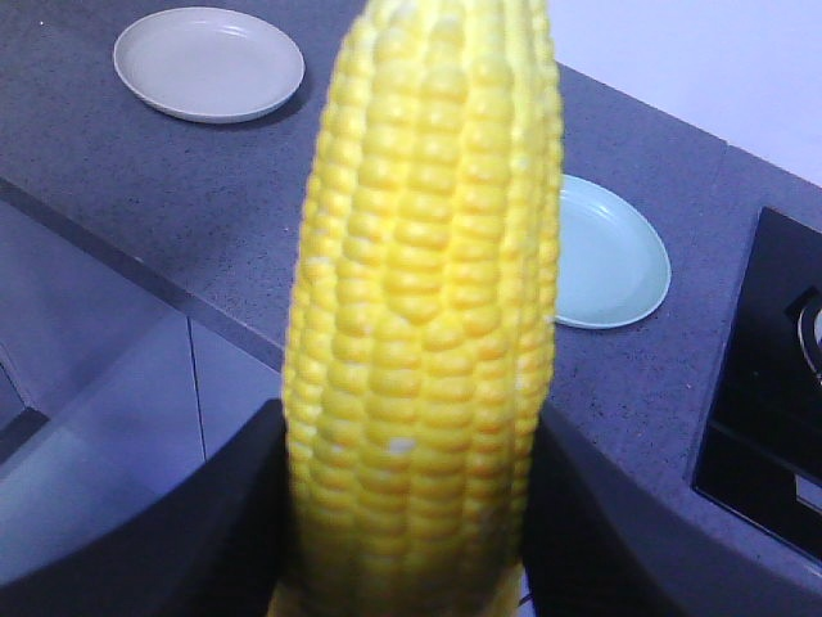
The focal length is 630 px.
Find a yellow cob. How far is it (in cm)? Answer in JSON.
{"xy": [420, 350], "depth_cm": 9.3}
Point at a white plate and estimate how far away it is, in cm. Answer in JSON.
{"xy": [201, 63], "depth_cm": 75.0}
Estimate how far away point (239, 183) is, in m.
0.658
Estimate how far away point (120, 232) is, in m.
0.602
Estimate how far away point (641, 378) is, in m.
0.591
